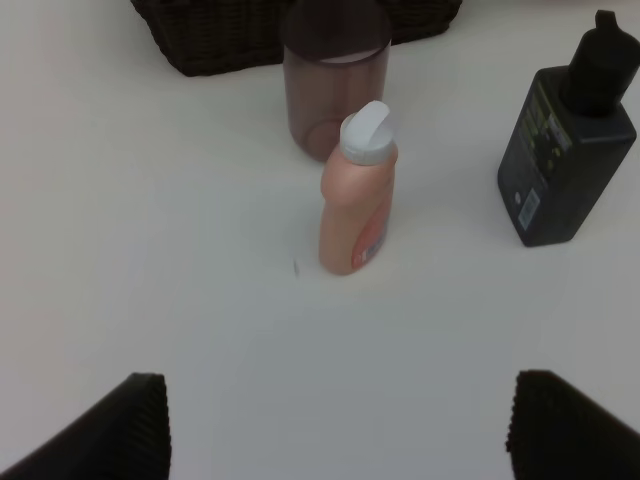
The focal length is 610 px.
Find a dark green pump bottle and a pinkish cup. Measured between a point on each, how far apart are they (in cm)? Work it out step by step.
Dark green pump bottle: pixel (569, 149), depth: about 32.8 cm
Pinkish cup: pixel (334, 80), depth: about 36.9 cm
Difference in the image plane: about 13.3 cm
Depth difference = 36.9 - 32.8 = 4.1 cm
Straight-line distance = sqrt(difference in the image plane^2 + depth difference^2) = sqrt(13.3^2 + 4.1^2) = 13.9 cm
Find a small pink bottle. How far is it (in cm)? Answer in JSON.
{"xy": [356, 200], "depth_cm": 32.5}
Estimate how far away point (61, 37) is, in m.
0.506
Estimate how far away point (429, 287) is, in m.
0.399
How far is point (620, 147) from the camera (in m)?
0.322
